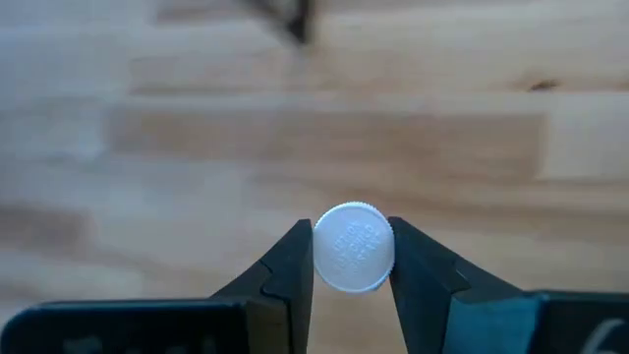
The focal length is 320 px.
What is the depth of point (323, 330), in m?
0.203
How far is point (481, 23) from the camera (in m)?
0.173
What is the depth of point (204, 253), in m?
0.220
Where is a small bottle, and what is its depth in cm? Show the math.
Pixel: (354, 247)
Edge pixels: (353, 202), (353, 292)
Apparent size = 292 − 202 = 90 px
True size ≈ 2.7 cm
Distance from the camera = focal length × true size / apparent size = 320 × 2.7 / 90 = 9.6 cm
